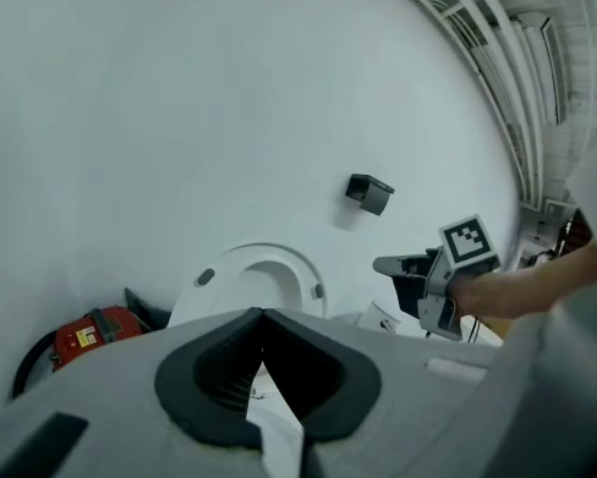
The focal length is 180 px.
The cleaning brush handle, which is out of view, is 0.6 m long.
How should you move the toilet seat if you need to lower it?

Hold its edge and lower it gently.

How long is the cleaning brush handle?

0.6 m

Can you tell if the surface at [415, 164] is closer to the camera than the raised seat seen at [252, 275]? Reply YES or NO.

NO.

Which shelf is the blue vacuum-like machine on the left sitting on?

The machine on the left is red, not blue, and it isn't on a shelf.

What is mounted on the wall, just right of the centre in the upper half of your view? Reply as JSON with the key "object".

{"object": "toilet paper holder"}

